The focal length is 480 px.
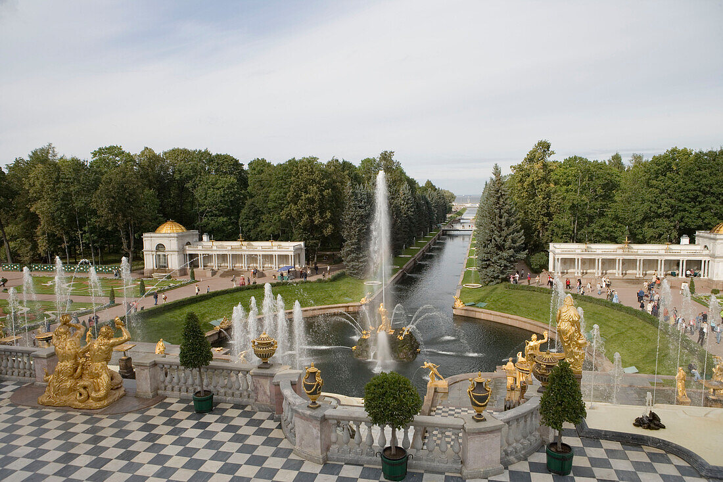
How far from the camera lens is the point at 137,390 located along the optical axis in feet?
42.8

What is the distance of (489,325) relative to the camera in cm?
3416

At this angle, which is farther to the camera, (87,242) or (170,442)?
(87,242)

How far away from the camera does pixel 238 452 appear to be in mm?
10109

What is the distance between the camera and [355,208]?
172 ft

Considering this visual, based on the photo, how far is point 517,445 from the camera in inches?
373

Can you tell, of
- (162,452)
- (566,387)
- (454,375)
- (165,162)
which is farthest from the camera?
(165,162)

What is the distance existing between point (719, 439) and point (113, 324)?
31.0 m

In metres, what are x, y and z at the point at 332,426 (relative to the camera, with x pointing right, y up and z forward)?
(-0.58, -3.75, 9.79)

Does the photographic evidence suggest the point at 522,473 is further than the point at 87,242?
No

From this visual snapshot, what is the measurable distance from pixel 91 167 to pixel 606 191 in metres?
60.6

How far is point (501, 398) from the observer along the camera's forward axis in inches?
684

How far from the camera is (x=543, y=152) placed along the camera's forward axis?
5509cm

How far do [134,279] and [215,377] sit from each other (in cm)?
4184

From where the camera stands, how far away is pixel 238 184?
63969 mm

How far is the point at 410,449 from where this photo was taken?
368 inches

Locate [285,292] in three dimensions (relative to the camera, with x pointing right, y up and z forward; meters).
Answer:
(-6.69, -4.52, 42.62)

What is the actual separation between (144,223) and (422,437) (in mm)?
53193

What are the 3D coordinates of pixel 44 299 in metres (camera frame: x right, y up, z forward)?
(-26.05, -4.81, 39.72)

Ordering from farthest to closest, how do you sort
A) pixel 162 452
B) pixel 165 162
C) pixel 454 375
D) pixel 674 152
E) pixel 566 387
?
pixel 165 162, pixel 674 152, pixel 454 375, pixel 162 452, pixel 566 387

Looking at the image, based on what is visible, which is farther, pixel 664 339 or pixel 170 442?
pixel 664 339

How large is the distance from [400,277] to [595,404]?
135ft

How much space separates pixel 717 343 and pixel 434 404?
17397mm
